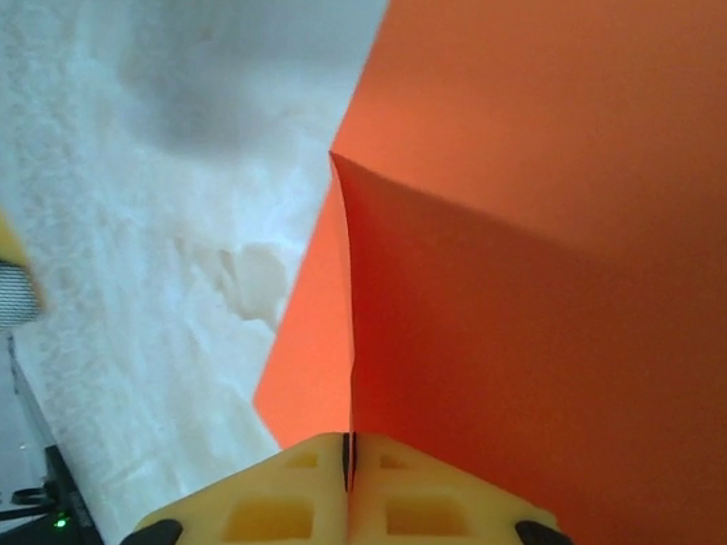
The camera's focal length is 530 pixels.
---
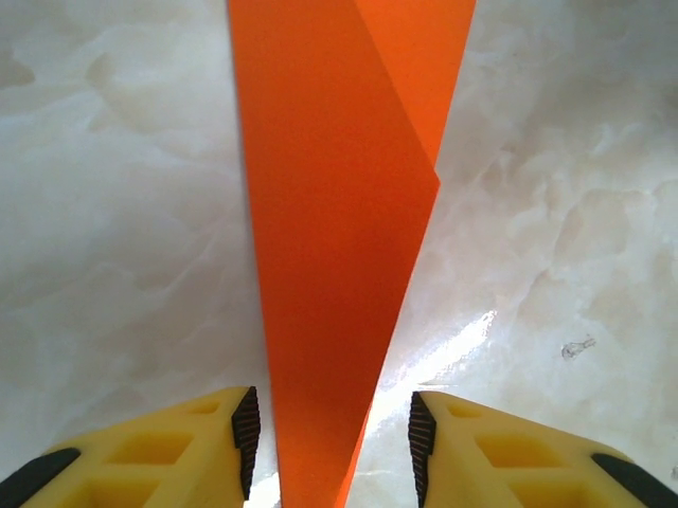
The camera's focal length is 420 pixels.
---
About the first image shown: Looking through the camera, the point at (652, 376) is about 0.077 m away.
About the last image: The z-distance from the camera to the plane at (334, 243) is 0.123 m.
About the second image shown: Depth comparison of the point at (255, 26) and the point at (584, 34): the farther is the point at (584, 34).
